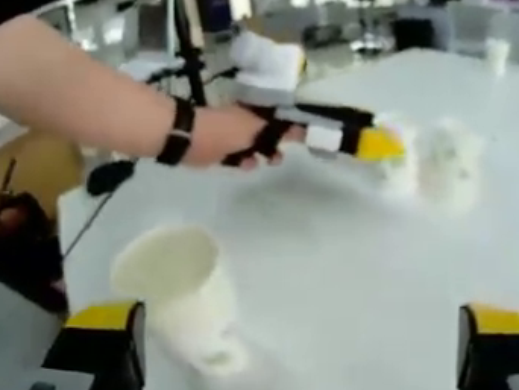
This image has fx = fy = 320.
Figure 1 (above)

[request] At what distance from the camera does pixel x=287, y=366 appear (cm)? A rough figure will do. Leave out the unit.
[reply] 21
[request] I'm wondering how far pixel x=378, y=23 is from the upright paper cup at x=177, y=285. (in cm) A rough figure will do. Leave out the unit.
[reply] 510
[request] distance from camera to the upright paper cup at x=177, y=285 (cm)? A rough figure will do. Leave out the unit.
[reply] 20
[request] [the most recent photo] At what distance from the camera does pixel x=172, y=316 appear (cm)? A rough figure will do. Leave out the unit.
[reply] 16
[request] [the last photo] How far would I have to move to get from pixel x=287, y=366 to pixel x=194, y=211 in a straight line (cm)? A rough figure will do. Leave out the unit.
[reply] 24
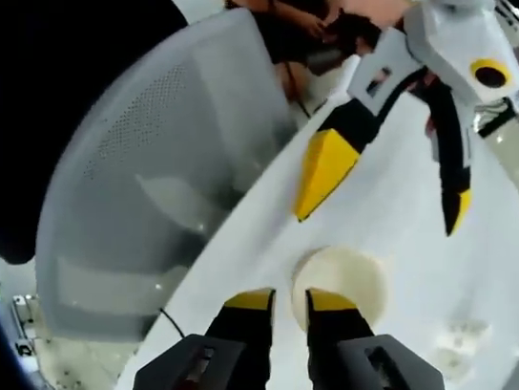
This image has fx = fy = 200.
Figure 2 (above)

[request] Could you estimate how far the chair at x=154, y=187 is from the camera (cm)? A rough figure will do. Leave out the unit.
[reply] 21
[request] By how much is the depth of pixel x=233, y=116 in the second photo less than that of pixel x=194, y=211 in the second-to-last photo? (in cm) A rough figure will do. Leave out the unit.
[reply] 17
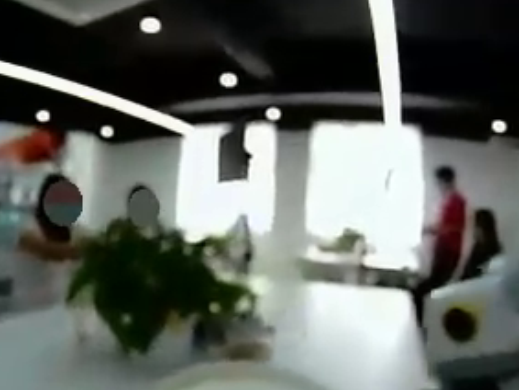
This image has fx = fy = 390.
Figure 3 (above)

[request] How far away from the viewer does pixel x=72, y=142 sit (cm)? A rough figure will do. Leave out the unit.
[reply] 553
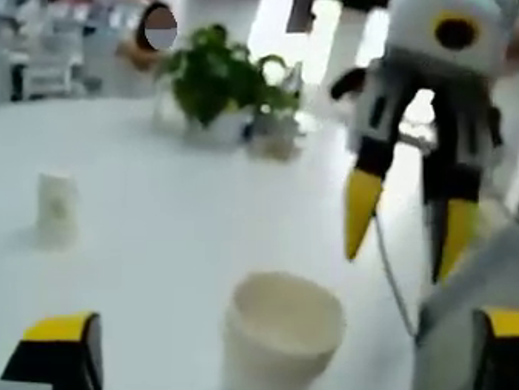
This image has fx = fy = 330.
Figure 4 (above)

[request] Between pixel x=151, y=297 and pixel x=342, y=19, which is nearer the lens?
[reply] pixel x=151, y=297
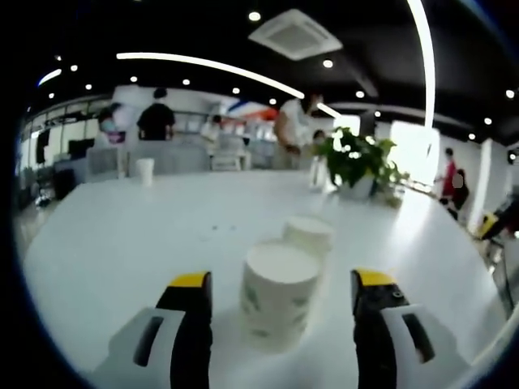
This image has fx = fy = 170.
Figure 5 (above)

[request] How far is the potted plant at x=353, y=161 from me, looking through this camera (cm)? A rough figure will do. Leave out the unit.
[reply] 60
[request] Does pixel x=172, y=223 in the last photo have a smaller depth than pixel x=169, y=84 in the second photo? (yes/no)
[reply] no
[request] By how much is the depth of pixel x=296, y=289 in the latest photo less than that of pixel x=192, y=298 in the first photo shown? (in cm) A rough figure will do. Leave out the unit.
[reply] 8
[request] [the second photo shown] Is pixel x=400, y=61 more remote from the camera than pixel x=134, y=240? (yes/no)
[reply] no
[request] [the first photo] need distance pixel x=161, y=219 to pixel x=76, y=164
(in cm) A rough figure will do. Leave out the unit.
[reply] 159
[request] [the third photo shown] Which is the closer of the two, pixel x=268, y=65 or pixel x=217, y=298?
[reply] pixel x=217, y=298
